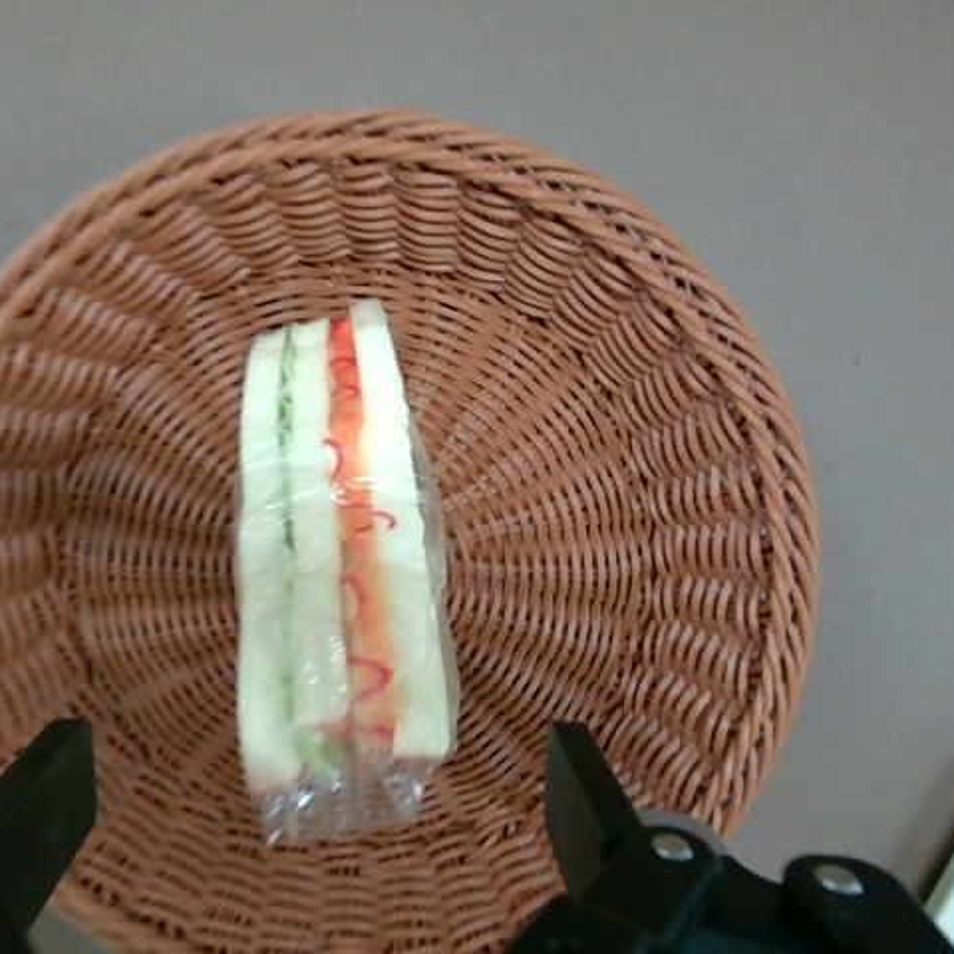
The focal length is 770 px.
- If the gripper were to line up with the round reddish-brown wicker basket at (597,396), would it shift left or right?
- right
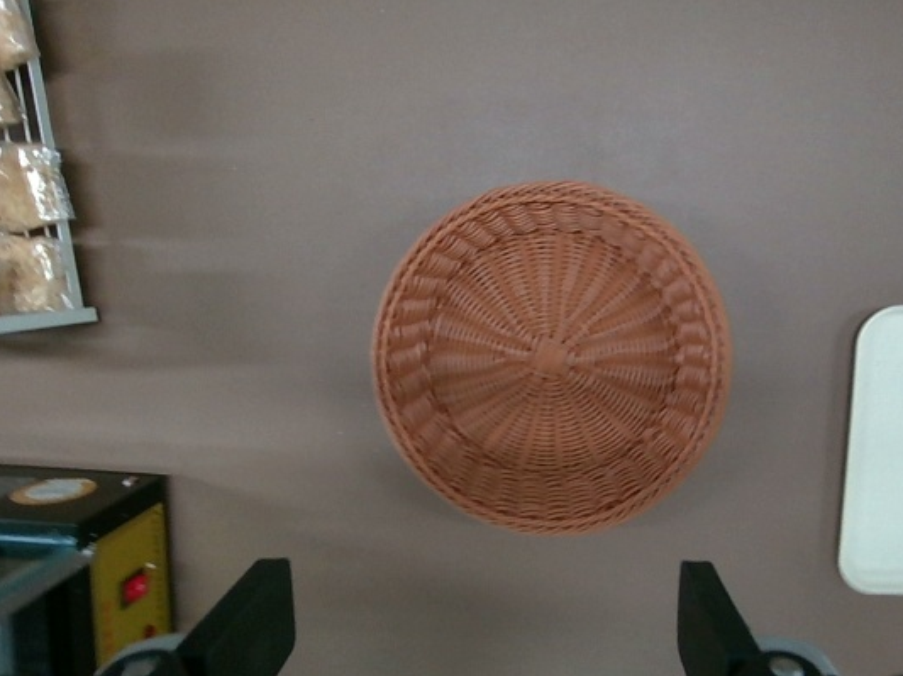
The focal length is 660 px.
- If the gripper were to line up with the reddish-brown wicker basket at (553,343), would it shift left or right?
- right
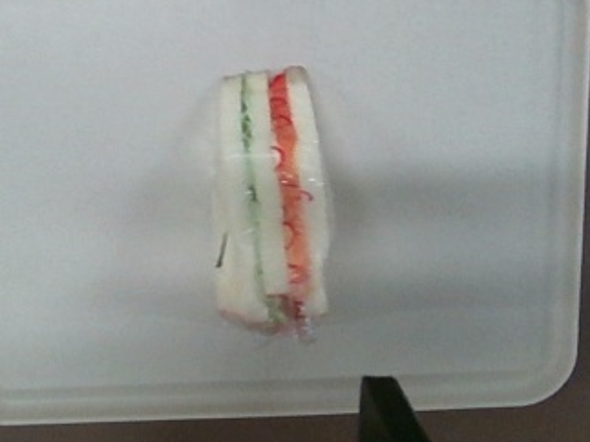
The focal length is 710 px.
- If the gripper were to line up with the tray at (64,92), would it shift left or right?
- left
